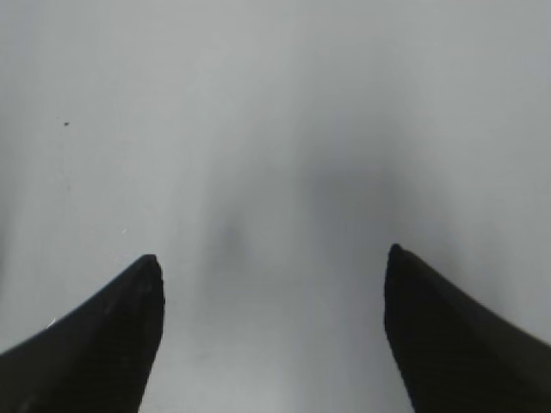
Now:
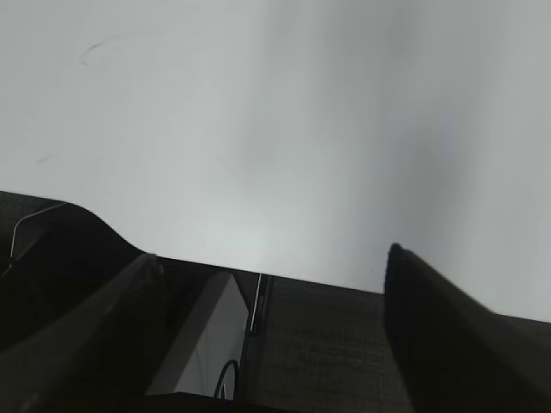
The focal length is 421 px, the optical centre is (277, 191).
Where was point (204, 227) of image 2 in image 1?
out of view
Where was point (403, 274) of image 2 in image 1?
on the gripper
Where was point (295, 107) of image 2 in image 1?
out of view
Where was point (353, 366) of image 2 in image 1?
out of view
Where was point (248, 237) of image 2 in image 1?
out of view
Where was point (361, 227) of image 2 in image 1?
out of view
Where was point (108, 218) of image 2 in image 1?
out of view
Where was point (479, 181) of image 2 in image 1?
out of view
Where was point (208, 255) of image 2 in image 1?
out of view
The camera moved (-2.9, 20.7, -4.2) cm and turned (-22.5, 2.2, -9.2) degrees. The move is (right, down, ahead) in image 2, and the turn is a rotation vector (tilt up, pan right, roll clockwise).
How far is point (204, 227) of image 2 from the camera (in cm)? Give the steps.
Same point in image 1: out of view, so can't triangulate
Depth ≈ 26.5 cm
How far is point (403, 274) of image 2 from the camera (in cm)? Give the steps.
Same point in image 1: it moves with the camera, so can't triangulate
Depth ≈ 10.4 cm
